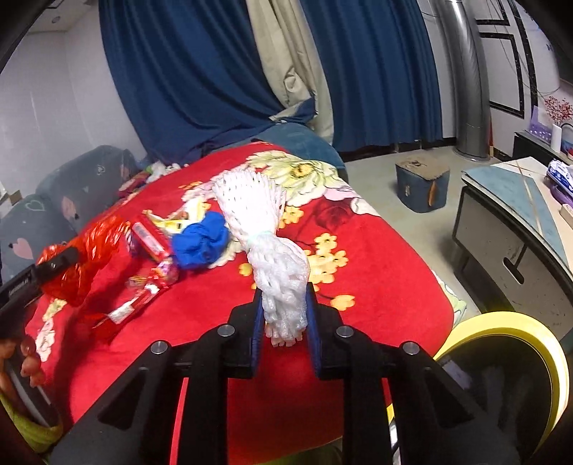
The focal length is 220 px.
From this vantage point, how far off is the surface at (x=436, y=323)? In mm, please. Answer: 128 millimetres
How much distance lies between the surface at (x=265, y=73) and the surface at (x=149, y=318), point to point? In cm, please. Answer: 162.6 centimetres
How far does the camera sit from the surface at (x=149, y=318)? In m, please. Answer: 0.178 metres
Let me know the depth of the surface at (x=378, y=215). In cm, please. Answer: 21.7 centimetres
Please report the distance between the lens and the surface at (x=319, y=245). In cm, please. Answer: 21.6 centimetres
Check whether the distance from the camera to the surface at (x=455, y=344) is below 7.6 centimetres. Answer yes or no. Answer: No
